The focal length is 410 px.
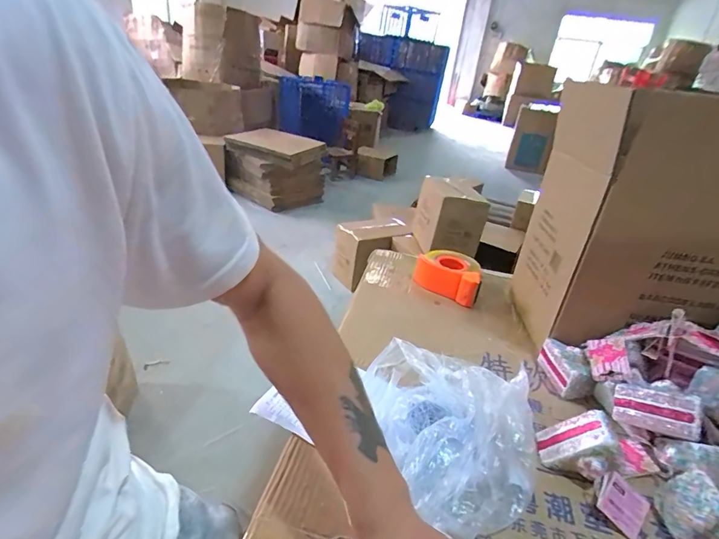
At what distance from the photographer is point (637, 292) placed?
613 millimetres

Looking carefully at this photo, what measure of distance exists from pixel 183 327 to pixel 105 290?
4.888 ft

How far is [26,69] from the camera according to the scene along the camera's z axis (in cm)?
17.9

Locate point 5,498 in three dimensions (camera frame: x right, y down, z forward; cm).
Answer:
(-17.3, 11.2, 19.9)

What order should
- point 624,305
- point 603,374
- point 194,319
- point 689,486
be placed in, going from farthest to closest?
point 194,319 > point 624,305 > point 603,374 > point 689,486

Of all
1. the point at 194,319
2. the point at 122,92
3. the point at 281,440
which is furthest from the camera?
the point at 194,319

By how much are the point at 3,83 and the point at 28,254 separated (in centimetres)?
7.4

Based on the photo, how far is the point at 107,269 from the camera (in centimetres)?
23.3

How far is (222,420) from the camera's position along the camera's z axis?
4.814 feet

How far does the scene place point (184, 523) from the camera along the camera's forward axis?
38.8 cm

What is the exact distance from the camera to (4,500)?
0.654 ft

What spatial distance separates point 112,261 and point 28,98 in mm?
90

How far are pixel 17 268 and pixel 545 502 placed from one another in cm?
52.8

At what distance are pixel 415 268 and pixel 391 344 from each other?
12.02 inches

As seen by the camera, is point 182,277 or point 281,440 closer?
point 182,277

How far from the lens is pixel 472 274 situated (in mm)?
807

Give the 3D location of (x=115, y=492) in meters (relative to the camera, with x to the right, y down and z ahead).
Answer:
(-0.190, 0.174, 0.318)

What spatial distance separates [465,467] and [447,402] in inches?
3.62

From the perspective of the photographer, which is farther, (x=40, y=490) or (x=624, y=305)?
(x=624, y=305)

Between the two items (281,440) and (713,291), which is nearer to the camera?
(713,291)

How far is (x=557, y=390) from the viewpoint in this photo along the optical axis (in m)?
0.608

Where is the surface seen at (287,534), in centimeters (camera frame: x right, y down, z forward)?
(-6.9, 25.7, 39.5)

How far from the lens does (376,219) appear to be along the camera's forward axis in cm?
239.8
